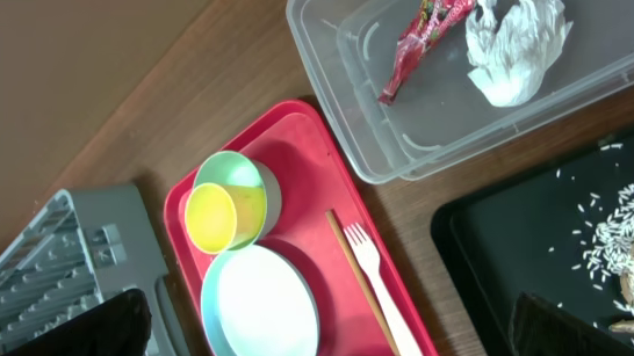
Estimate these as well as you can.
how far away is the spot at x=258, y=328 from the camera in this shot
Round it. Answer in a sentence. It's roughly 19 inches from the lens.
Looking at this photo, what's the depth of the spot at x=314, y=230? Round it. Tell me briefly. 17 inches or so.
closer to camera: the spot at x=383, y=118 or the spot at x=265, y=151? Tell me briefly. Closer: the spot at x=383, y=118
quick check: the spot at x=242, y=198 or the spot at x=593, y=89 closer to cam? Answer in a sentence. It looks like the spot at x=593, y=89 is nearer.
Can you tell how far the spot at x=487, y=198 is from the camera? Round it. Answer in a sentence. The spot at x=487, y=198 sits about 13 inches away.
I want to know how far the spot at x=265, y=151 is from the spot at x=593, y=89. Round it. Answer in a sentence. It comes to 13 inches.
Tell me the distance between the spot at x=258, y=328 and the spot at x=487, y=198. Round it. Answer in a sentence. I get 13 inches.
